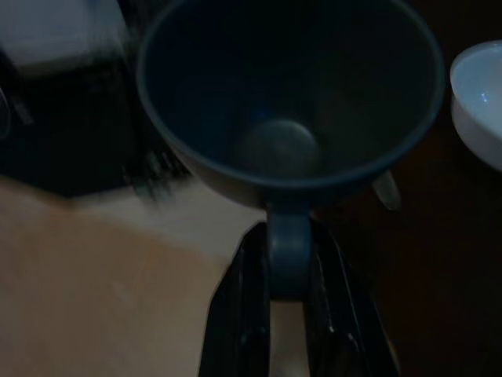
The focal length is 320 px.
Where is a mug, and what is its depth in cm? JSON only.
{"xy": [291, 93], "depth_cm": 15.1}
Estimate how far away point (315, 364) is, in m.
0.072
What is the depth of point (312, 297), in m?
0.075
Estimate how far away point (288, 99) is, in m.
0.153
